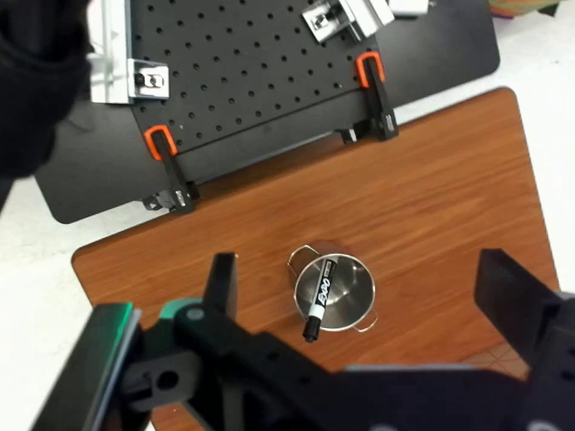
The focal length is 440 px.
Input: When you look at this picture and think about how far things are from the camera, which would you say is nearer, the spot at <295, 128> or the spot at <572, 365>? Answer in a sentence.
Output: Measured from the camera, the closer of the spot at <295, 128> and the spot at <572, 365> is the spot at <572, 365>.
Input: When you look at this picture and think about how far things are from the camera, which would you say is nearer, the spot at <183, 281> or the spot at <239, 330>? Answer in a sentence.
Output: Measured from the camera, the closer of the spot at <183, 281> and the spot at <239, 330> is the spot at <239, 330>.
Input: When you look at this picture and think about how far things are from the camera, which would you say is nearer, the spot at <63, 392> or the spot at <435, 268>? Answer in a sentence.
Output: Measured from the camera, the closer of the spot at <63, 392> and the spot at <435, 268> is the spot at <63, 392>.
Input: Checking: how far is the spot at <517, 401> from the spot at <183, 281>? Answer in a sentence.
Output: Going straight from the spot at <517, 401> to the spot at <183, 281> covers 50.6 cm.
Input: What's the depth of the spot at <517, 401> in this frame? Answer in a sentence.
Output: The spot at <517, 401> appears at a camera distance of 8.9 cm.
